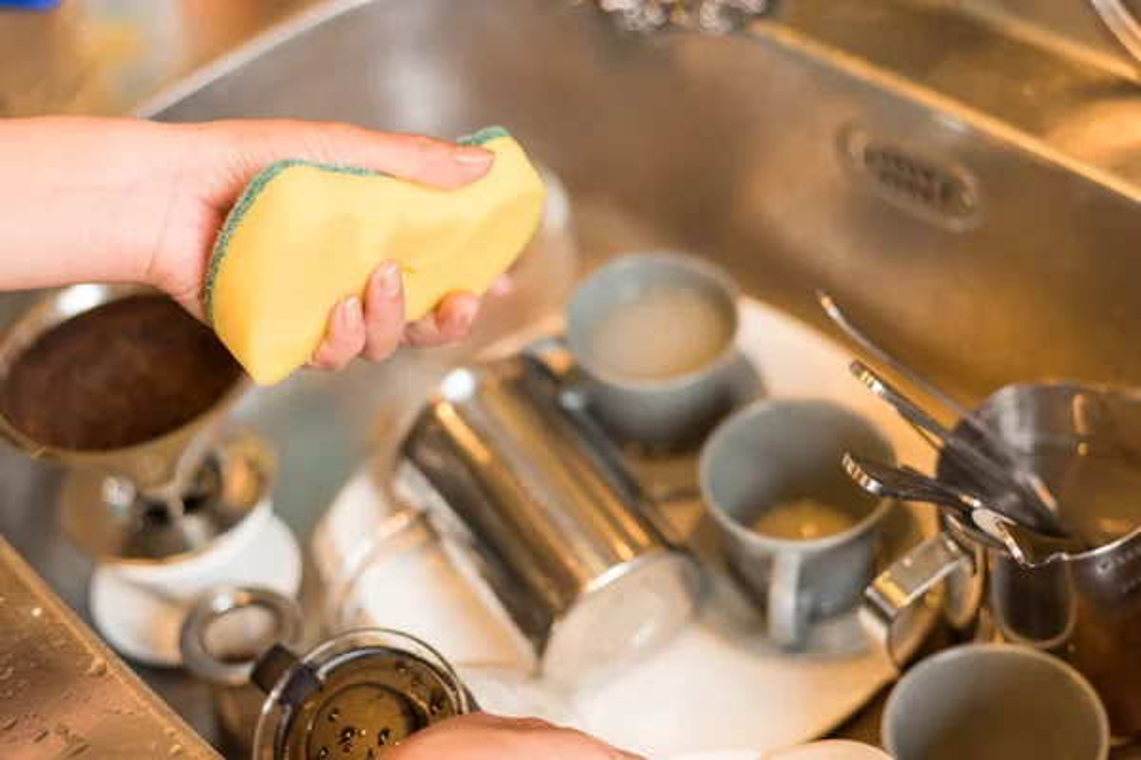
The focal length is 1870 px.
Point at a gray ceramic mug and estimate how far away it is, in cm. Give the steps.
Position in the image: (786, 477)
Edges: (780, 401), (803, 643)
Size in pixels = √((803 − 780)² + (643 − 401)²) = 243 px
Physical size ≈ 7.9 cm
Distance from the camera = focal length × physical size / size in pixels = 1870 × 7.9 / 243 = 60.8 cm
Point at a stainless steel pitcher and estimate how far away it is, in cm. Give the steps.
Position in the image: (546, 517)
Edges: (444, 380), (649, 650)
Size in pixels = √((649 − 444)² + (650 − 380)²) = 339 px
Physical size ≈ 10.8 cm
Distance from the camera = focal length × physical size / size in pixels = 1870 × 10.8 / 339 = 59.6 cm
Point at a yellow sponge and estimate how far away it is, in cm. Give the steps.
Position in the image: (350, 238)
Edges: (206, 299), (541, 185)
Size in pixels = √((541 − 206)² + (299 − 185)²) = 354 px
Physical size ≈ 9.9 cm
Distance from the camera = focal length × physical size / size in pixels = 1870 × 9.9 / 354 = 52.3 cm
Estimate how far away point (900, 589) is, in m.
0.513
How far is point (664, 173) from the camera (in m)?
0.735
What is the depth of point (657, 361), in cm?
65.2
